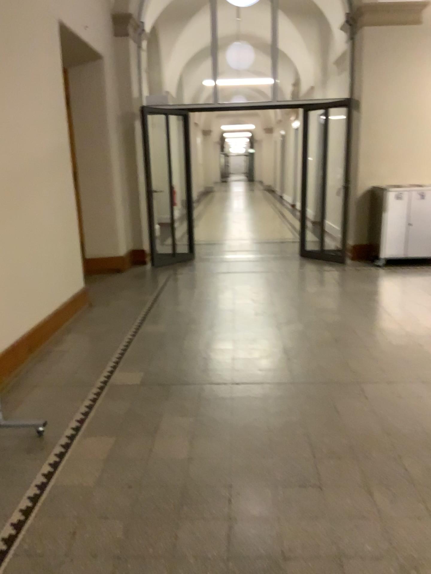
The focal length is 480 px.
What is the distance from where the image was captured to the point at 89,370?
3.38 metres

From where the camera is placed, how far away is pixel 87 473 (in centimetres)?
224

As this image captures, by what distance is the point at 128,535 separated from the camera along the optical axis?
72.9 inches

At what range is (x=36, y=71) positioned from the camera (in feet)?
11.8

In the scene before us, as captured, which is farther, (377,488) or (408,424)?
(408,424)

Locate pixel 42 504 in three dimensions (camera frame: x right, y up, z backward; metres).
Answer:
(-0.73, -0.95, -2.04)

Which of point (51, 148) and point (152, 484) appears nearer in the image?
point (152, 484)

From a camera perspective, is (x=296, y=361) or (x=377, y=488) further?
(x=296, y=361)

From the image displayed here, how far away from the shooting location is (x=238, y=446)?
95.3 inches

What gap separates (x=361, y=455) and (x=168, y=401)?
3.78 ft

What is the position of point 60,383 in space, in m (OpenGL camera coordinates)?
(-1.02, -0.68, -3.18)

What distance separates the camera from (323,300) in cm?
484

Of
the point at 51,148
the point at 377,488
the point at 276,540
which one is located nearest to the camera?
the point at 276,540

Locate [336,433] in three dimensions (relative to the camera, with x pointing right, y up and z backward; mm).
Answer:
(638, -795, -2512)

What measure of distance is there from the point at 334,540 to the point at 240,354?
1862 mm

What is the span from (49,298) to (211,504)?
7.80 ft

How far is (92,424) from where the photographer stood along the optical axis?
2.67 m

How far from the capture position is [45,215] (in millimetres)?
3748

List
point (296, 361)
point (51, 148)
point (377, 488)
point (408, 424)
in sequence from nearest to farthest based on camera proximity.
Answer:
point (377, 488), point (408, 424), point (296, 361), point (51, 148)

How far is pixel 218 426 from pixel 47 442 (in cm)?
90

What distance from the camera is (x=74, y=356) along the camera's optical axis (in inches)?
143

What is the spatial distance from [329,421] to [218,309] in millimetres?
2184

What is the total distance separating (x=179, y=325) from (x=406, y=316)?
2052mm
